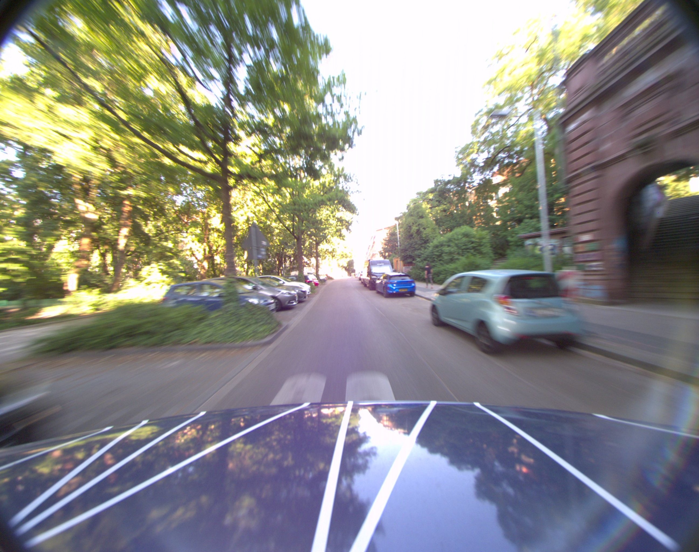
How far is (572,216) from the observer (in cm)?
849

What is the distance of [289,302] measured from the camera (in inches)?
422

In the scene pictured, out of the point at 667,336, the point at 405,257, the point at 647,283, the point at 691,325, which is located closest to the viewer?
the point at 667,336

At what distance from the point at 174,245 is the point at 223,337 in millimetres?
16633

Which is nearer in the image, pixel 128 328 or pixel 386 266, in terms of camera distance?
pixel 128 328

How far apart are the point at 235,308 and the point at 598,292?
10504 mm

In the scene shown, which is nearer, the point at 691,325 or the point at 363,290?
the point at 691,325

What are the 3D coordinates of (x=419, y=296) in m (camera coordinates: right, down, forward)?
(4.01, 1.02, 14.32)

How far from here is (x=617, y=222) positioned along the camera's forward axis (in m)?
7.14

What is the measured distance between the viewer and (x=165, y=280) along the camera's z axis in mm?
17686

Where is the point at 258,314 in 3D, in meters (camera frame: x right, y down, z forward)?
(-2.52, 0.97, 6.70)

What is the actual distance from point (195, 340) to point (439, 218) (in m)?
33.1

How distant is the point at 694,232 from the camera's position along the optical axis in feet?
36.7

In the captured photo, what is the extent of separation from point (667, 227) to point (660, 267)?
6207mm

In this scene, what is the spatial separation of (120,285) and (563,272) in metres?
23.5

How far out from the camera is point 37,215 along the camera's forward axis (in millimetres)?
14980

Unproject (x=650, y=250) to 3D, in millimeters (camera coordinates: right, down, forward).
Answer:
(13600, -1291, 11133)

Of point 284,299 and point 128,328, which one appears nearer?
point 128,328

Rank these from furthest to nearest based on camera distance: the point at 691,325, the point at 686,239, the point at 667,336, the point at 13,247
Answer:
the point at 686,239 → the point at 13,247 → the point at 691,325 → the point at 667,336

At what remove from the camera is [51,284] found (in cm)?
1322

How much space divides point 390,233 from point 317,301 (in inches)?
1462

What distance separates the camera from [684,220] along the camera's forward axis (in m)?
12.4

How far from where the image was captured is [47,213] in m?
14.0
